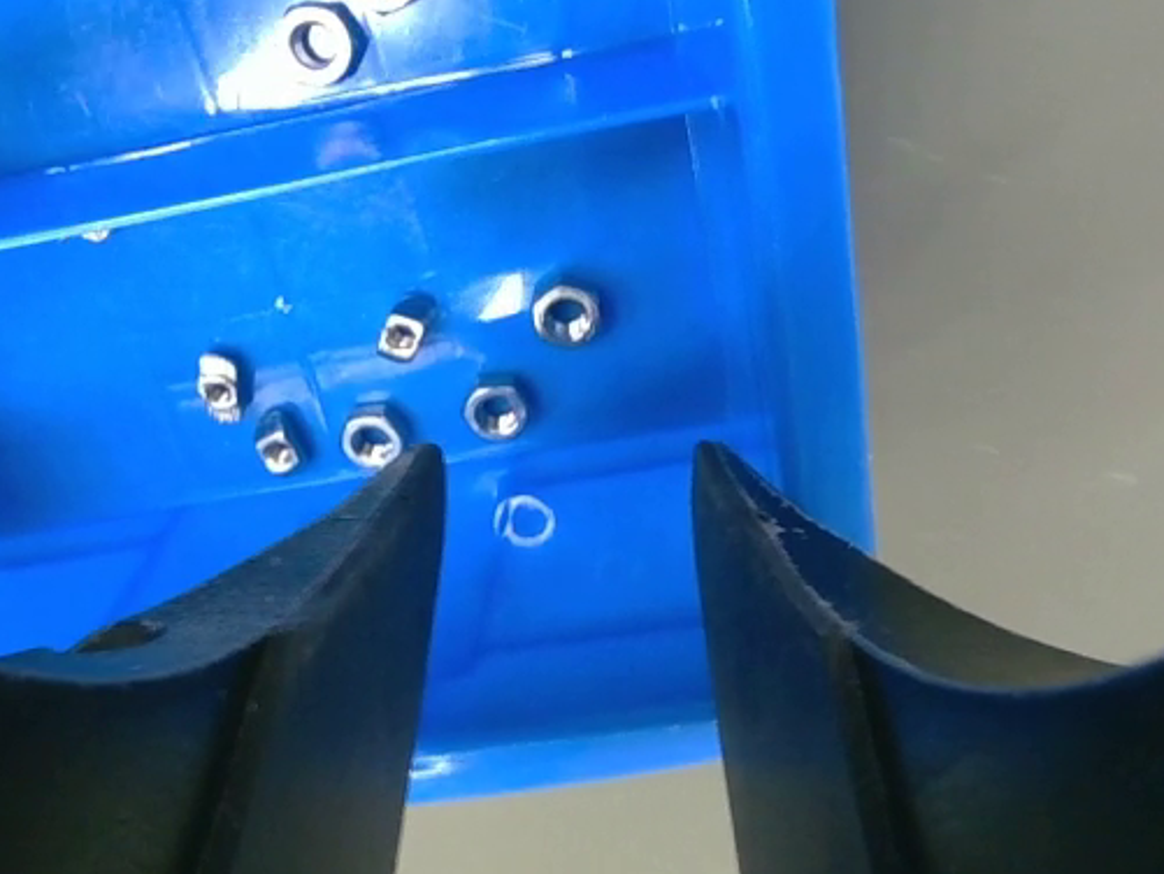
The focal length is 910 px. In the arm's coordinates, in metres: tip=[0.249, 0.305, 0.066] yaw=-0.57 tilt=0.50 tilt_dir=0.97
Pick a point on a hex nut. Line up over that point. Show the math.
Hex nut: at (324, 36)
Where the gripper would land: (567, 361)
Offset right in the picture ≈ -0.043 m
Offset up in the picture ≈ 0.064 m
Picture right, in the arm's axes = (cos(yaw), sin(yaw)) = (cos(-0.57), sin(-0.57)) = (0.842, -0.540)
Picture up, in the arm's axes = (-sin(yaw), cos(yaw)) = (0.540, 0.842)
Move = offset right × picture right + offset up × picture up = -0.043 × (0.842, -0.540) + 0.064 × (0.540, 0.842) = (-0.002, 0.077) m
Target = tip + move = (0.249, 0.305) + (-0.002, 0.077) = (0.247, 0.382) m
Length of the move = √((-0.002)² + 0.077²) = 0.077 m
Lined up already (within 0.02 m)? 0.077 ≥ 0.02, so no
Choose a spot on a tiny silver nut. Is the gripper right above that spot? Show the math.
Tiny silver nut: at (493, 407)
Where the gripper would land: (567, 361)
Offset right in the picture ≈ -0.016 m
Offset up in the picture ≈ -0.012 m
Picture right, in the arm's axes = (cos(yaw), sin(yaw)) = (cos(-0.57), sin(-0.57)) = (0.842, -0.540)
Picture up, in the arm's axes = (-sin(yaw), cos(yaw)) = (0.540, 0.842)
Move = offset right × picture right + offset up × picture up = -0.016 × (0.842, -0.540) + (-0.012) × (0.540, 0.842) = (-0.020, -0.001) m
Target = tip + move = (0.249, 0.305) + (-0.020, -0.001) = (0.229, 0.304) m
Length of the move = √((-0.020)² + (-0.001)²) = 0.02002 m
Lined up (within 0.02 m)? 0.02002 ≥ 0.02, so no
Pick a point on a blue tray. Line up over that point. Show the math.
Blue tray: at (598, 105)
Where the gripper would land: (567, 361)
Offset right in the picture ≈ 0.005 m
Offset up in the picture ≈ 0.055 m
Picture right, in the arm's axes = (cos(yaw), sin(yaw)) = (cos(-0.57), sin(-0.57)) = (0.842, -0.540)
Picture up, in the arm's axes = (-sin(yaw), cos(yaw)) = (0.540, 0.842)
Move = offset right × picture right + offset up × picture up = 0.005 × (0.842, -0.540) + 0.055 × (0.540, 0.842) = (0.034, 0.044) m
Target = tip + move = (0.249, 0.305) + (0.034, 0.044) = (0.283, 0.349) m
Length of the move = √(0.034² + 0.044²) = 0.056 m
Lined up already (within 0.02 m)? 0.056 ≥ 0.02, so no
